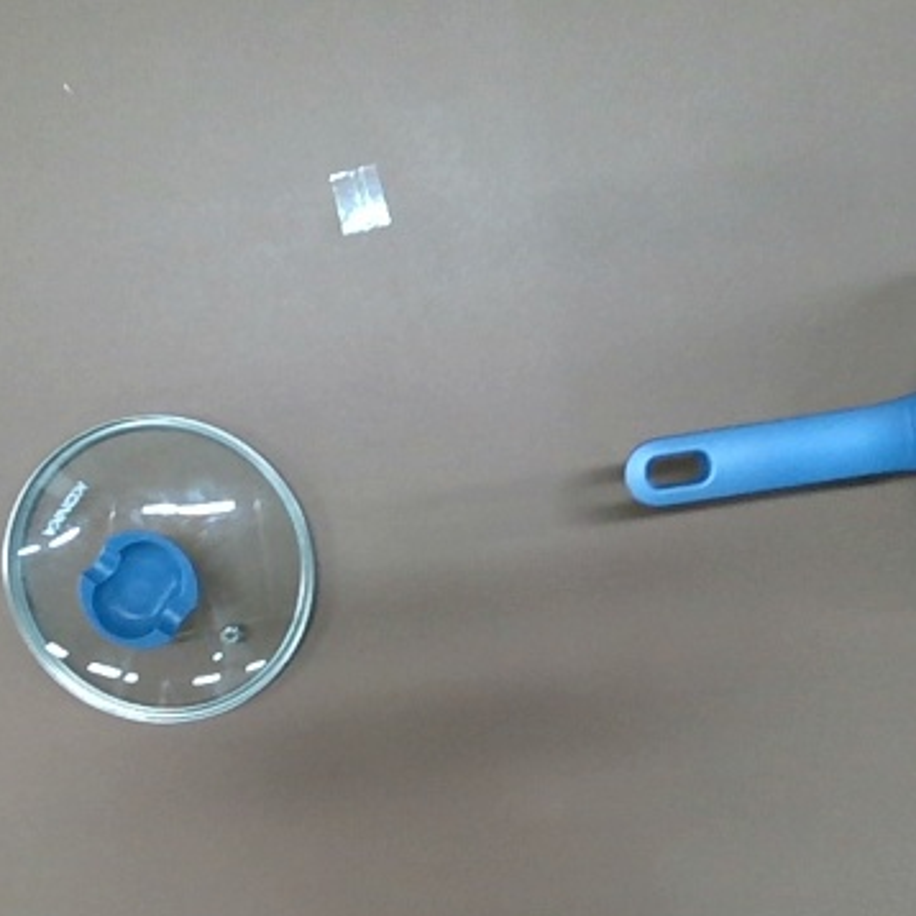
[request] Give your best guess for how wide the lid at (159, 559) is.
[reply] I'd put it at 17.3 centimetres.
